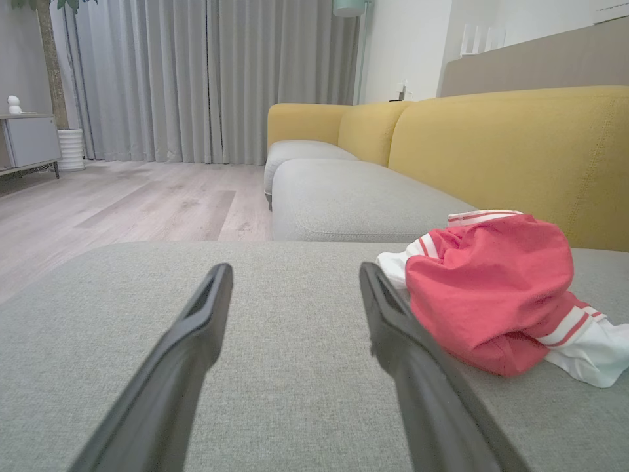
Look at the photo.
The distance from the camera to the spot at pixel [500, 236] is 0.31 m.
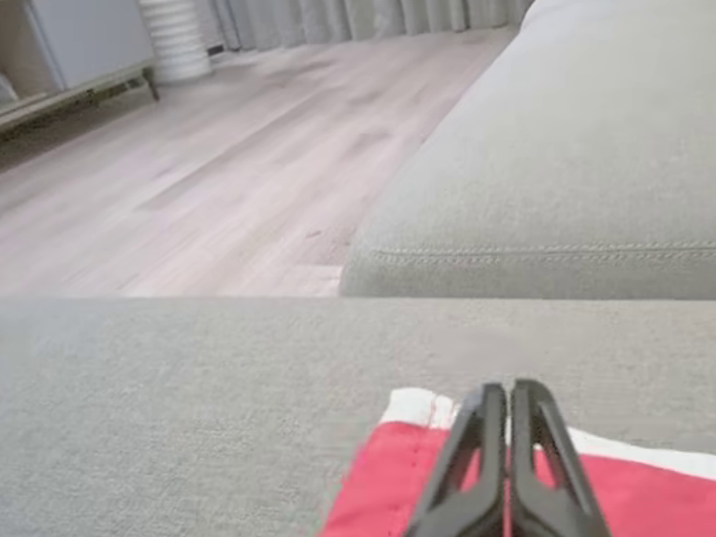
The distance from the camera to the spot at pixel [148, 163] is 2.32 m.
